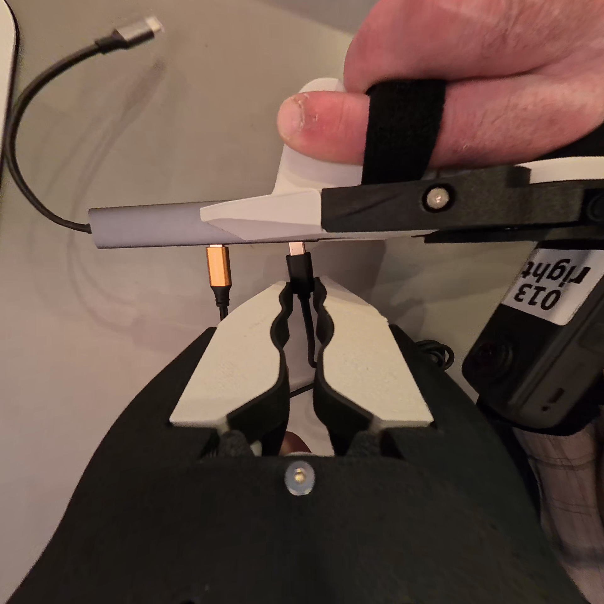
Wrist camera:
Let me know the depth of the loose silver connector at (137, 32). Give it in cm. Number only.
18.1
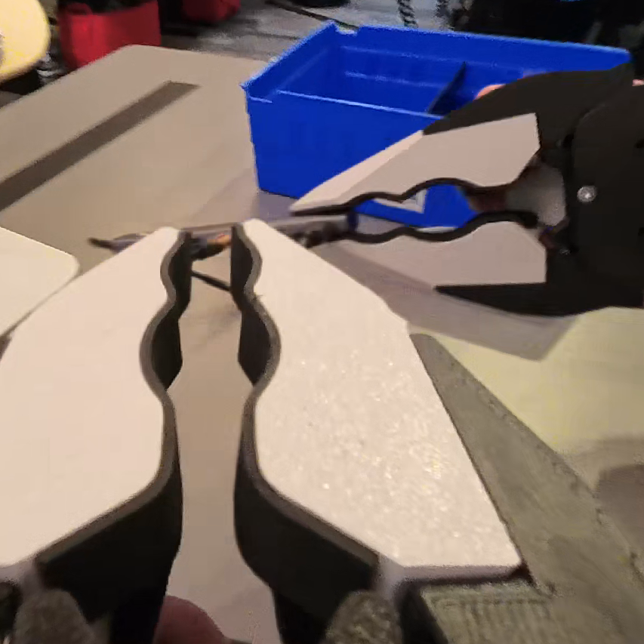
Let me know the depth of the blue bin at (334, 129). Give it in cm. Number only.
49.2
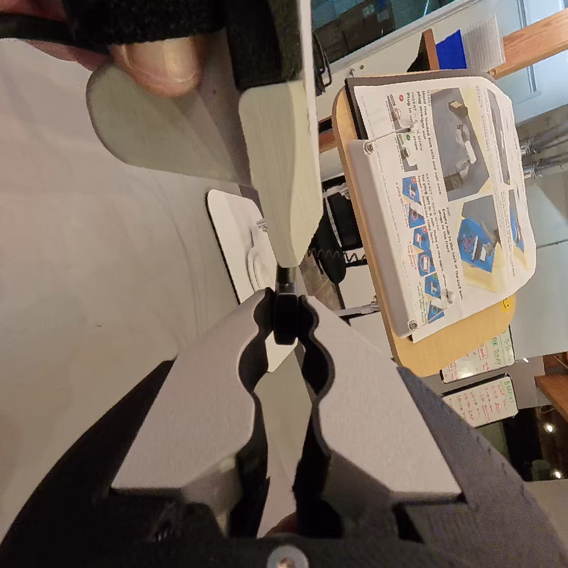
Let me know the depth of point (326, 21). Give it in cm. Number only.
480.9
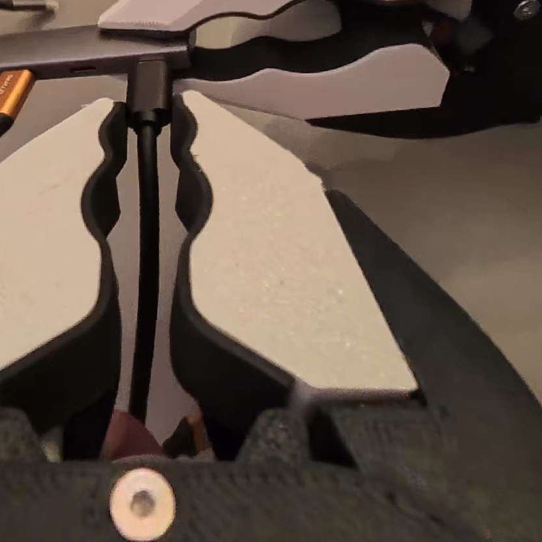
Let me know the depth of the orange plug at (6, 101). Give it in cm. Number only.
12.6
